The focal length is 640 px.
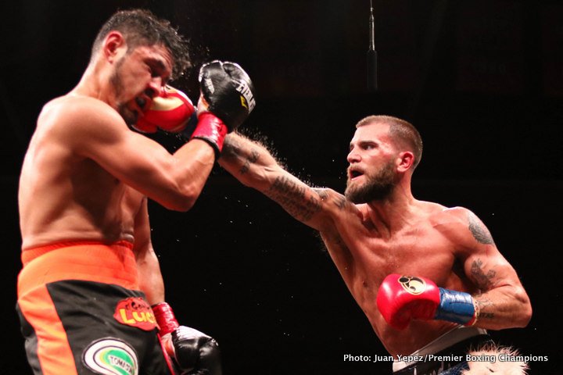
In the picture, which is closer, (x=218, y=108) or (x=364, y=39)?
(x=218, y=108)

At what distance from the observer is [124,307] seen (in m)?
1.37

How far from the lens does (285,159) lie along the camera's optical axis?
4.25m

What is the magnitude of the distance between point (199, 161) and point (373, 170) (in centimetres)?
108

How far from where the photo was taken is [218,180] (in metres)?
4.23

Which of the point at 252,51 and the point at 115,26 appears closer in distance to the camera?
the point at 115,26

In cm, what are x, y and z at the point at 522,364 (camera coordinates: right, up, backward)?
(75, -55, -201)

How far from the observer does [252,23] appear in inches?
171

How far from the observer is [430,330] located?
222 centimetres

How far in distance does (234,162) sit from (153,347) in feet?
2.88

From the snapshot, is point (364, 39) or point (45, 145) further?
point (364, 39)

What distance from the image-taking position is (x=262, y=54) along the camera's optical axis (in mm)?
4312

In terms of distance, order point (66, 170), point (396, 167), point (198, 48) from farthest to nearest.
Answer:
point (198, 48), point (396, 167), point (66, 170)

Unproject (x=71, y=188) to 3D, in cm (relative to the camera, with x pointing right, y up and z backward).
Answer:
(-45, 0, -136)

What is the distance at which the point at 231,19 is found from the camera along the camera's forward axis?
4.27 m

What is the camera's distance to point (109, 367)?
1267mm

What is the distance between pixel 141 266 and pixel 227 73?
0.58m

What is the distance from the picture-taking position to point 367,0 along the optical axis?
14.9 feet

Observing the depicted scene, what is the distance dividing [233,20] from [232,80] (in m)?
2.70

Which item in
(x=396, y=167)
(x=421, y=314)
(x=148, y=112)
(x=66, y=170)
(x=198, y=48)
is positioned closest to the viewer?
(x=66, y=170)

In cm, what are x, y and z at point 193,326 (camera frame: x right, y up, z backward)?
(-58, -91, -421)

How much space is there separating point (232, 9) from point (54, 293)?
3.30 m

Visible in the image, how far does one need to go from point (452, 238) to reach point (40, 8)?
9.70ft
